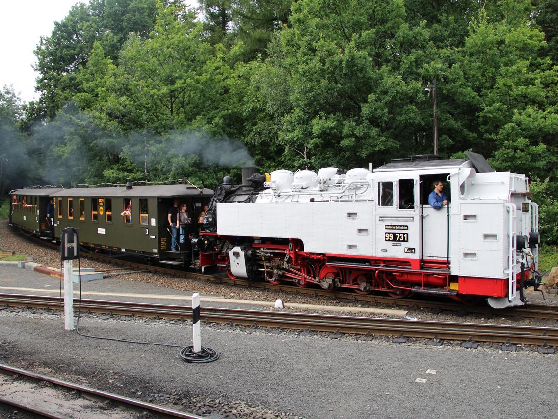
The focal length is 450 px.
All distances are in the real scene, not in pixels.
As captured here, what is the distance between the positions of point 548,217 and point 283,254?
36.9 ft

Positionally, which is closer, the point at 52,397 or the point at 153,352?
the point at 52,397

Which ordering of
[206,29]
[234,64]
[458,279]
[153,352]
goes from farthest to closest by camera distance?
1. [206,29]
2. [234,64]
3. [458,279]
4. [153,352]

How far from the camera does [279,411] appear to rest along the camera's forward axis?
4852 millimetres

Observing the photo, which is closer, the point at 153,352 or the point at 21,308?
the point at 153,352

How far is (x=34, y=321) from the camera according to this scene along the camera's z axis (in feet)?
29.2

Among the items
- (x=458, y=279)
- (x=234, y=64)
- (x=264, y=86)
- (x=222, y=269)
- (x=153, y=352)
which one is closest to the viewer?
(x=153, y=352)

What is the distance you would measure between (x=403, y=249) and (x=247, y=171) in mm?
6047

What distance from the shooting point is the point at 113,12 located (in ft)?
128

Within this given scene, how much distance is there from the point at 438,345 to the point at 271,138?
1755cm

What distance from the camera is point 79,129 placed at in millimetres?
25436

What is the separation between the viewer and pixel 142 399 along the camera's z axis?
5241mm

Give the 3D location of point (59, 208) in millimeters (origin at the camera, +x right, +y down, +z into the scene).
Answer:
(-9505, -63, 19804)

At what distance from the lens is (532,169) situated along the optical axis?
17895 millimetres

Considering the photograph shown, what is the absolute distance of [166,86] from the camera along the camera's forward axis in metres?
22.1

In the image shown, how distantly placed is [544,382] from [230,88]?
878 inches

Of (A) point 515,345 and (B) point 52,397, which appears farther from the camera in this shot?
(A) point 515,345

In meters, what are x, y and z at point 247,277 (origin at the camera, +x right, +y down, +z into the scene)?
(-0.87, 1.89, 12.59)

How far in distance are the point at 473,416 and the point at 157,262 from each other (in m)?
13.5

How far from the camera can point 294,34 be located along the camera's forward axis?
20649 mm

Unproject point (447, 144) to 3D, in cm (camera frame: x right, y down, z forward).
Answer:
(686, -264, 1839)

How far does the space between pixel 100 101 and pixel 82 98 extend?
234cm

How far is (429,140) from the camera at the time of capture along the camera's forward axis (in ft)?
63.9
